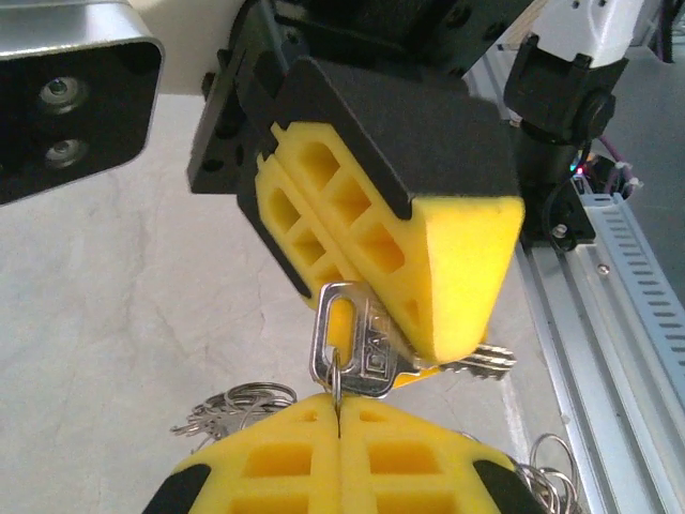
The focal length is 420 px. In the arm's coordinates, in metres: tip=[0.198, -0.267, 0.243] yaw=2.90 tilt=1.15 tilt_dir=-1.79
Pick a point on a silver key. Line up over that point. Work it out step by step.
Silver key: pixel (358, 348)
Spot straight below the gripper: below the image
Offset right in the image ≈ 0.004 m
Offset up in the image ≈ 0.012 m
Image right, in the arm's axes = (cos(yaw), sin(yaw)) = (cos(2.90), sin(2.90)) = (-0.971, 0.239)
Image up, in the arm's axes = (-sin(yaw), cos(yaw)) = (-0.239, -0.971)
Move = offset right × image right + offset up × image up = 0.004 × (-0.971, 0.239) + 0.012 × (-0.239, -0.971) = (-0.007, -0.011) m
Goal = tip + move = (0.198, -0.267) + (-0.007, -0.011) = (0.191, -0.278) m
Length of the move = √((-0.007)² + (-0.011)²) = 0.013 m
Lined up before moving (within 0.02 m)? 0.013 < 0.02, so yes
